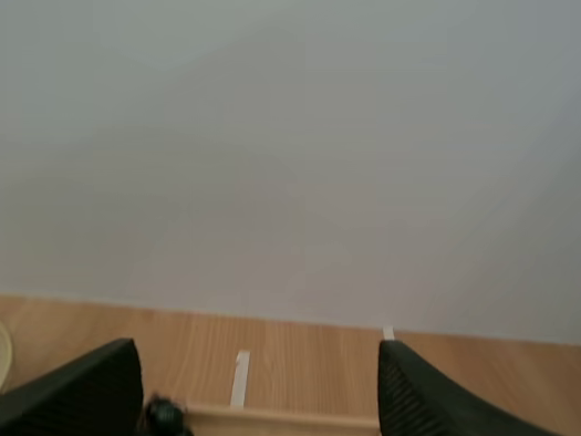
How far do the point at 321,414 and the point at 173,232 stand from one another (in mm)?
232

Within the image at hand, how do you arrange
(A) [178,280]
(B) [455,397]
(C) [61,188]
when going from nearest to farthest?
(B) [455,397], (C) [61,188], (A) [178,280]

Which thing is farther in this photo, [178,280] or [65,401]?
[178,280]

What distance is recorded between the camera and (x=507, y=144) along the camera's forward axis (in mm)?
405

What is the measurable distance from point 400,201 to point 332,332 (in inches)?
6.66

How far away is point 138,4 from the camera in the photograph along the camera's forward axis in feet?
1.174

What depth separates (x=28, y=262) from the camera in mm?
466

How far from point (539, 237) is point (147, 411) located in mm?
417

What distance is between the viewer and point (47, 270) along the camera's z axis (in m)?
0.471

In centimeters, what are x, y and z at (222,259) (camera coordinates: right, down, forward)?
(-7.2, 4.5, 46.4)

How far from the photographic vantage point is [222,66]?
14.86 inches

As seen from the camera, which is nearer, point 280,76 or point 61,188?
point 280,76

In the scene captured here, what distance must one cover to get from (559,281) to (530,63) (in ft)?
0.825

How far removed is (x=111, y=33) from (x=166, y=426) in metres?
0.313

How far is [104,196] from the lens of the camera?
43.2cm

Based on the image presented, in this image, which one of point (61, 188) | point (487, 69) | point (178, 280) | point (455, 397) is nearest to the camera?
point (455, 397)

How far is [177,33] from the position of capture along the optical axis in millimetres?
367

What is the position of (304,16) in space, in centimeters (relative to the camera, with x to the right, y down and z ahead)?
(1.2, -16.5, 35.9)

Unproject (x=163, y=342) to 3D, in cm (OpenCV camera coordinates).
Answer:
(-13.1, 12.9, 44.2)

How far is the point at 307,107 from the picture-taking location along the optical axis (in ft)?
1.287

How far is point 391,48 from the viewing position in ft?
1.206

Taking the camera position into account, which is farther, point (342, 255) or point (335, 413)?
point (342, 255)

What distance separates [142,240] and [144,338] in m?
0.102
